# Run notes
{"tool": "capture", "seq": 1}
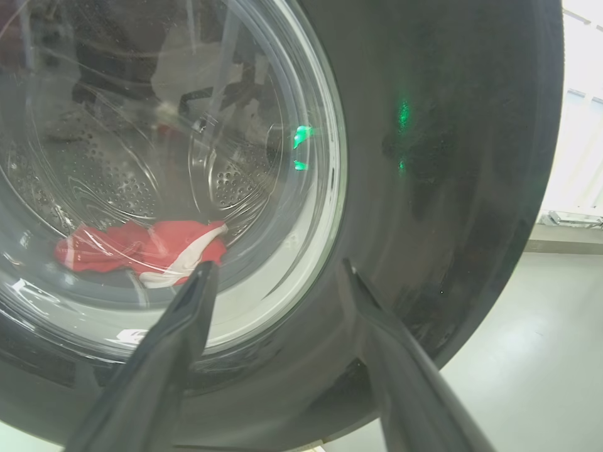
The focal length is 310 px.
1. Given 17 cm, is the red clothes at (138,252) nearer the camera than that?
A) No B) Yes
A)
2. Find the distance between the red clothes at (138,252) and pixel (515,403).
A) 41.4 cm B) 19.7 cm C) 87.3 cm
C)
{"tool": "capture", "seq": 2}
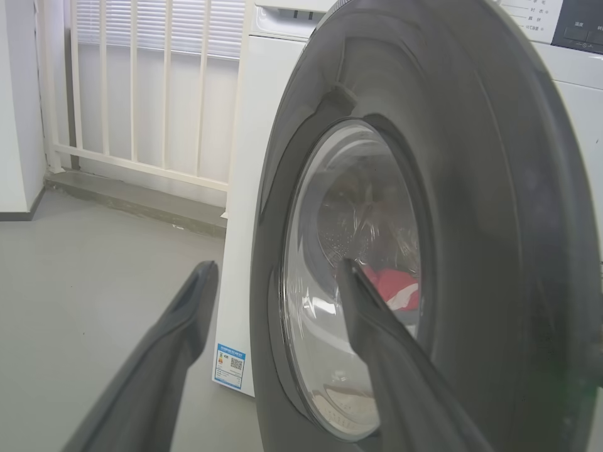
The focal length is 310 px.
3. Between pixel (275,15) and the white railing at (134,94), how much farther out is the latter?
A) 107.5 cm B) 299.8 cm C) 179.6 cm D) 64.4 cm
A)
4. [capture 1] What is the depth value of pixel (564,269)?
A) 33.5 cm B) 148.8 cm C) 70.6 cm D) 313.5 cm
B)
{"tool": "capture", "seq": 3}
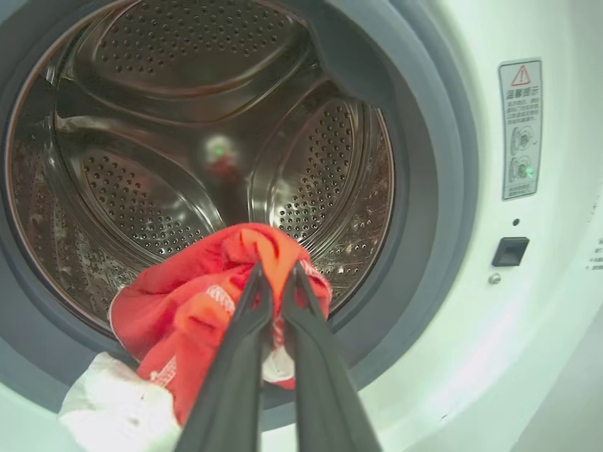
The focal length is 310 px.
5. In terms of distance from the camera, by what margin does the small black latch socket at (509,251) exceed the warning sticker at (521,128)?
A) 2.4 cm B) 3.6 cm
B)
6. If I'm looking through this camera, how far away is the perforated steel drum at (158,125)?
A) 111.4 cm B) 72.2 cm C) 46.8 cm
C)
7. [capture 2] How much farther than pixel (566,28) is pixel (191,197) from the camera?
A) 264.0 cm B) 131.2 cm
B)
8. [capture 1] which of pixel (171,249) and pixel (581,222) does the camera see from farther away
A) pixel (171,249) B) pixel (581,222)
B)
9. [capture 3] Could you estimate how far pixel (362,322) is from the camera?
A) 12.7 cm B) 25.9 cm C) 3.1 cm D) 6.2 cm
B)
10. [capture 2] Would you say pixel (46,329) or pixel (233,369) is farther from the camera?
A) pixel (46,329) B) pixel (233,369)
A)
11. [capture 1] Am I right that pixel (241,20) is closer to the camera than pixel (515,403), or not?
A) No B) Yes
B)
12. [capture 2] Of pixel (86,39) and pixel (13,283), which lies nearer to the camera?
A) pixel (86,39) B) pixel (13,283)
B)
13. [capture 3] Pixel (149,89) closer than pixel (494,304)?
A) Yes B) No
B)
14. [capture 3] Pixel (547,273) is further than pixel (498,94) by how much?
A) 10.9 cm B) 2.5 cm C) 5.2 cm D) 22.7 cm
C)
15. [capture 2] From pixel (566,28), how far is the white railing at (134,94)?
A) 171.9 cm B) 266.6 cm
A)
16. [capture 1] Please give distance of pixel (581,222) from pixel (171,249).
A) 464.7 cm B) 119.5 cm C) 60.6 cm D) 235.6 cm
D)
